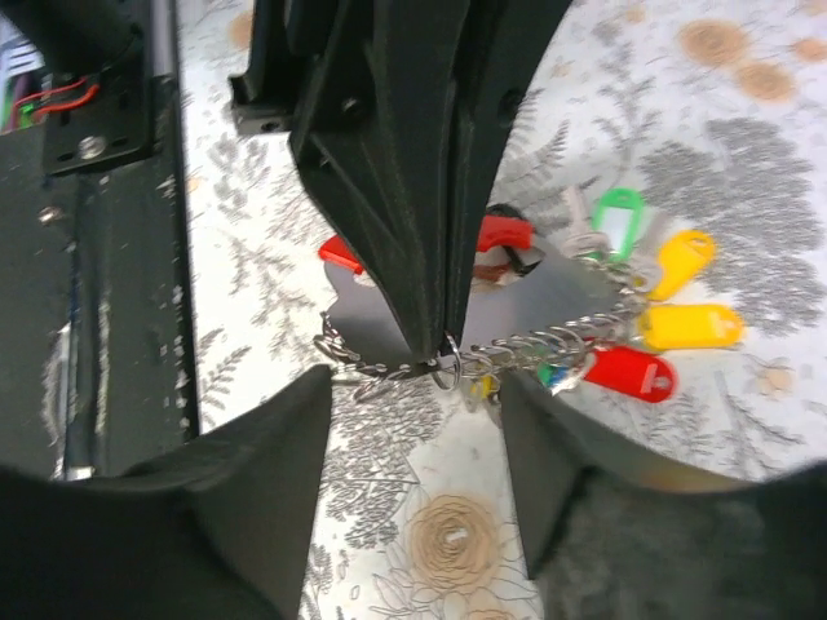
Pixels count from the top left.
Which edge of the photo, right or left, is the red tag at 641,375 farther from?
[a] left
[b] right
a
Suppose the wrist-camera picture is spun 180 degrees. Of the red tag at 641,375 or the yellow tag at 688,252, which ends up closer to the image's top?
[a] the red tag
[b] the yellow tag
a
With y measured upward from the image's bottom edge, is the y of the red tag at 641,375 greater than the y of the yellow tag at 688,252?
[a] no
[b] yes
a
